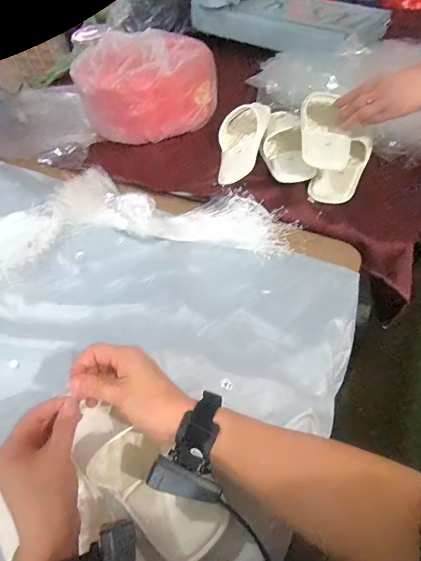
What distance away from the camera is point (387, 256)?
0.604 metres

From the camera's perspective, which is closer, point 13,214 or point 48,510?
point 48,510

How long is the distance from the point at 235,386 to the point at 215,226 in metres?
0.279

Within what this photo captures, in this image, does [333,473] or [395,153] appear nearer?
[333,473]

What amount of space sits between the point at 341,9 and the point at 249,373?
3.346 ft

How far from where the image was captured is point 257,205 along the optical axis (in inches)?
25.42

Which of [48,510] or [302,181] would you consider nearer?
[48,510]

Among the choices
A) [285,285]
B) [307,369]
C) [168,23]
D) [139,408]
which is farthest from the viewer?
[168,23]

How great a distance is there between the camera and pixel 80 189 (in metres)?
0.700

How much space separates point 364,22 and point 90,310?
1.030m

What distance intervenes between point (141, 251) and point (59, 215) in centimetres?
16.6

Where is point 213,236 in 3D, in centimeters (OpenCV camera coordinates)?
(0.5, -7.2, 62.5)

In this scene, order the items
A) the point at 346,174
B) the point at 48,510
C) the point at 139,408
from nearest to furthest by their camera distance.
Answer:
the point at 48,510
the point at 139,408
the point at 346,174

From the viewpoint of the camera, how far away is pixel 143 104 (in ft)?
2.397

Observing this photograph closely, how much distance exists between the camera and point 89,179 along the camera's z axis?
0.729 metres

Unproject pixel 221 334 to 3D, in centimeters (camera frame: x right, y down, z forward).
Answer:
(1.5, 7.3, 51.3)

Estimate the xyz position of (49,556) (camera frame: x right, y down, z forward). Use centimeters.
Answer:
(-12.2, 20.9, 28.6)

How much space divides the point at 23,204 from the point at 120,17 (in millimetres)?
767

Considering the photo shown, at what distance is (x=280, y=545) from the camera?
36.4 cm

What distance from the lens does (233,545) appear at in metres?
0.373

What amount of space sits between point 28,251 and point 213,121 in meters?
0.580

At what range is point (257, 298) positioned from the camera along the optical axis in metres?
0.549

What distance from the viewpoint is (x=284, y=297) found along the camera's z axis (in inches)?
21.47
